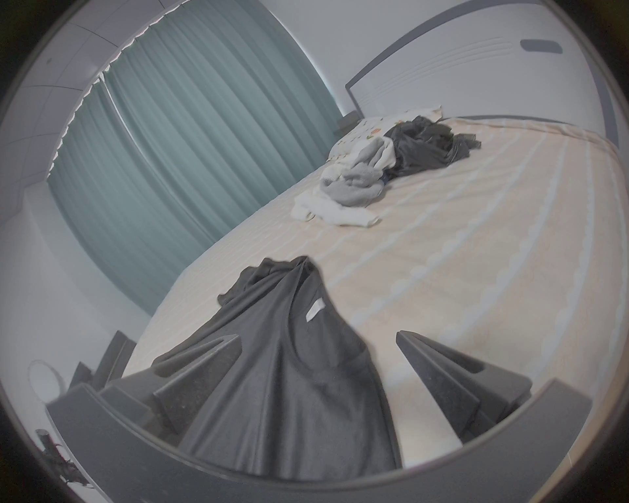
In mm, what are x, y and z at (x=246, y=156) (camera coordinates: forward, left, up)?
(1298, 581, 822)

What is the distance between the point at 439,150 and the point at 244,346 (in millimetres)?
547

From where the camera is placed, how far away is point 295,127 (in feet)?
4.256

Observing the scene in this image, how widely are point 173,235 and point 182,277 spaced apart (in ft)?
2.166

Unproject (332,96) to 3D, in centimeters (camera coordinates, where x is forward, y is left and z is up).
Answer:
(120.7, -17.3, 141.8)

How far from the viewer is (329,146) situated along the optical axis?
4.833ft

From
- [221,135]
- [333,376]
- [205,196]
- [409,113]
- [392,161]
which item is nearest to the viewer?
[333,376]

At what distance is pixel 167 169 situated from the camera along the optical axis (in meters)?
1.136

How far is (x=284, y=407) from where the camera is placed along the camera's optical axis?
0.455 ft

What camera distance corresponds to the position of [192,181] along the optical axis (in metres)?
1.254

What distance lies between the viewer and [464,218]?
19.0 cm

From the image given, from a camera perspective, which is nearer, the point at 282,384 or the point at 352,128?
the point at 282,384

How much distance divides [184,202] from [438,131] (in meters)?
1.818

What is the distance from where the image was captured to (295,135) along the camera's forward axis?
133.3 centimetres

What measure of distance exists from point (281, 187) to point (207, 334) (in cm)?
141.3

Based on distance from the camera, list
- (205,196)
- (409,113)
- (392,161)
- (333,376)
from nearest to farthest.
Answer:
(333,376) → (392,161) → (409,113) → (205,196)

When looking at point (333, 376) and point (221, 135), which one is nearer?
point (333, 376)

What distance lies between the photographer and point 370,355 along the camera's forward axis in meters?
0.144

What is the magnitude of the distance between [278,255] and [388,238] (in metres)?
0.266

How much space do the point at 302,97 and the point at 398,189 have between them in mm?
1516

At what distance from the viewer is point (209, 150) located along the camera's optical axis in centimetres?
118.4

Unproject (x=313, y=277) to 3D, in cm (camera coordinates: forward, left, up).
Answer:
(27.7, 0.0, -4.2)

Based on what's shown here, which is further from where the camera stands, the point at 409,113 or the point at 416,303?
the point at 409,113
